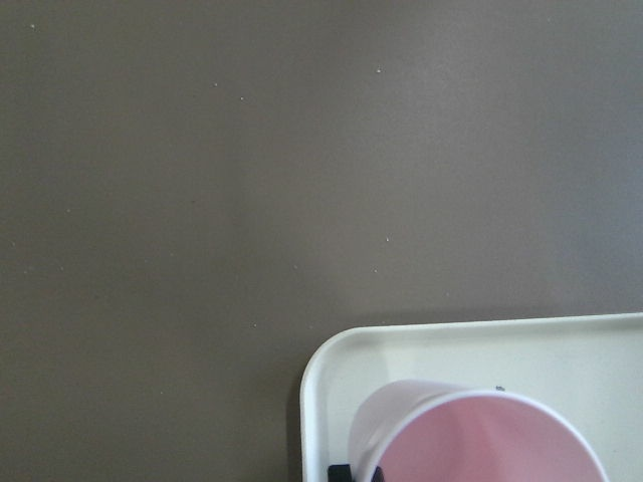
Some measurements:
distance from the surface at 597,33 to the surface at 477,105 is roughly 10.9 cm
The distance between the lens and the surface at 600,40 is 32.0 cm.
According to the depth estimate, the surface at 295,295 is 26.2 cm from the camera.
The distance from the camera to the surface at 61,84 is 26.6 cm.
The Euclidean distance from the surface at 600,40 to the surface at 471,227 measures 16.9 cm.
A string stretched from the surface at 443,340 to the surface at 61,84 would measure 26.2 cm.
